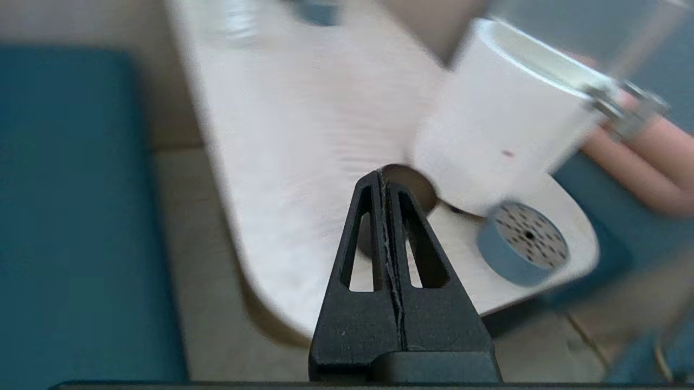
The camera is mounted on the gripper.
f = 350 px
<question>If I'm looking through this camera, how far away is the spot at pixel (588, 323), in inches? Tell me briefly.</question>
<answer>56.9 inches.</answer>
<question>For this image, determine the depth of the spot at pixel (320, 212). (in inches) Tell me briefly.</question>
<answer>19.6 inches from the camera.</answer>
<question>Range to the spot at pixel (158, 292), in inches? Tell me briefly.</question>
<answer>25.2 inches, roughly.</answer>
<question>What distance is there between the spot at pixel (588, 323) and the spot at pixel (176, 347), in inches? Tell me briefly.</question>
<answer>I get 61.1 inches.</answer>
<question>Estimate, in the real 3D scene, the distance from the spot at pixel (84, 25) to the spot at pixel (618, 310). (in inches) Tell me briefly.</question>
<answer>That's roughly 81.9 inches.</answer>
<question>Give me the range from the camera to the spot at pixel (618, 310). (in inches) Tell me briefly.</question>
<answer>Roughly 52.4 inches from the viewpoint.</answer>
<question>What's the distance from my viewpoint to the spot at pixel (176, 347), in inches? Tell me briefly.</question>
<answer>23.6 inches or so.</answer>
